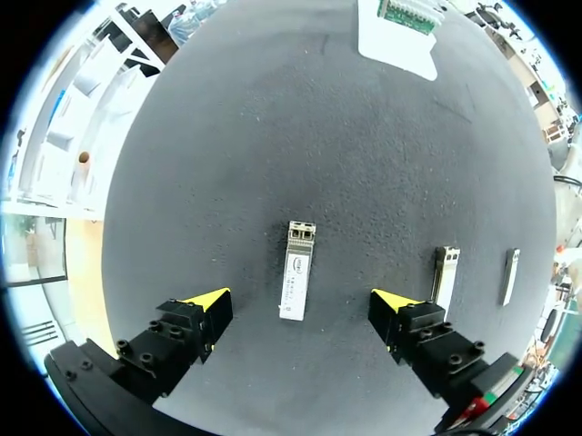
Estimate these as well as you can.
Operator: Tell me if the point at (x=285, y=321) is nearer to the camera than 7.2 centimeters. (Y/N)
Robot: N
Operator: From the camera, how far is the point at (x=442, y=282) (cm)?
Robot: 9.6 centimeters
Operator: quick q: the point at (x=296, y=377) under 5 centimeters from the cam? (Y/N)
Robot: N
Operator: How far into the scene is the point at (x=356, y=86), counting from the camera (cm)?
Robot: 11.4 centimeters
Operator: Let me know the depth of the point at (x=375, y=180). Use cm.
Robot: 11.0 centimeters
